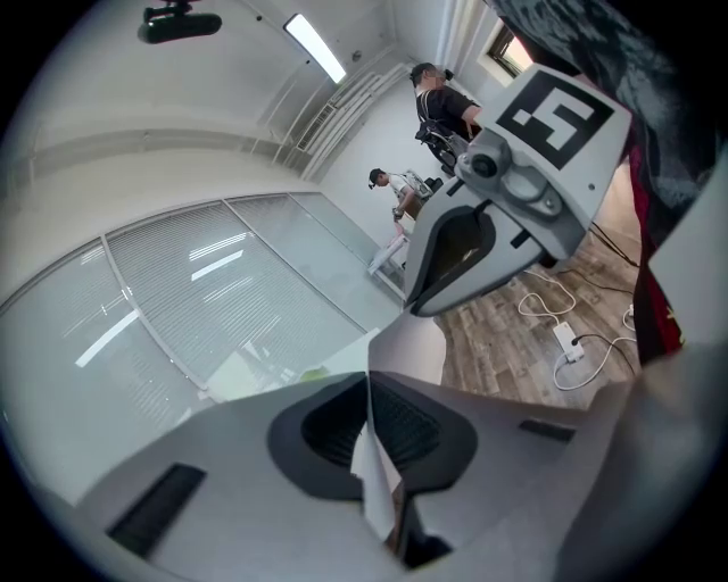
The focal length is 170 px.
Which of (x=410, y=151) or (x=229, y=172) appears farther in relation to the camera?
(x=410, y=151)

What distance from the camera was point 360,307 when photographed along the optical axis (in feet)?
5.423

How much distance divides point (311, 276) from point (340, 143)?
277.9cm

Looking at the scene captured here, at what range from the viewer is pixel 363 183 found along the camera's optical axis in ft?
8.945

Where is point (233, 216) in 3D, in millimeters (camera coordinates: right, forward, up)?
(-1076, 1154, 625)

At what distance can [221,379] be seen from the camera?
24.16 inches

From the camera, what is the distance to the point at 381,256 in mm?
2032

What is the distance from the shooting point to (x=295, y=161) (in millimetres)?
2536

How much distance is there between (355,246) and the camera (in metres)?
2.409

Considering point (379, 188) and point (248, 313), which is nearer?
point (248, 313)

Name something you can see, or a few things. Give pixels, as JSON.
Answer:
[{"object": "paper", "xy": [375, 479]}]

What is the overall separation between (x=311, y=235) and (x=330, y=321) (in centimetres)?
102.0

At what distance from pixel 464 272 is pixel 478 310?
1.361m

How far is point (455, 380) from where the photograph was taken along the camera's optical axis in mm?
944

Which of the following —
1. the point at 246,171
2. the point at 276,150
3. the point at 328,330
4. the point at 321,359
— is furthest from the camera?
the point at 276,150

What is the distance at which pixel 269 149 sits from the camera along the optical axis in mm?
2055

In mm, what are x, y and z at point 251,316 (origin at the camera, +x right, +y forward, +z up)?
(-655, 897, -143)

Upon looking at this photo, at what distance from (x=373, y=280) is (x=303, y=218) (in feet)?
3.750
